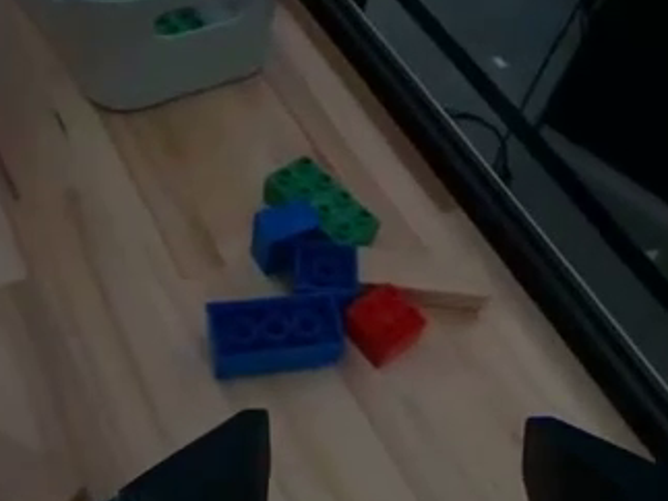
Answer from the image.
Using the blue brick seen at <278, 334> as the anchor, say whether the pale plastic bin seen at <139, 69> is right or left of it in the image.
1: right
2: left
Answer:
2: left
Considering only down and up in the image, which one brings the gripper closer to the pale plastic bin seen at <139, 69>?
1: down
2: up
Answer:
2: up
Considering only the image's vertical axis, to reach the blue brick seen at <278, 334>, which way does the pale plastic bin seen at <139, 69> need to move?
1: down
2: up
Answer:
1: down
Does a forward translation of 4.9 inches carry the gripper's fingertips past the point level with the blue brick seen at <278, 334>?
1: No
2: Yes
Answer:
1: No
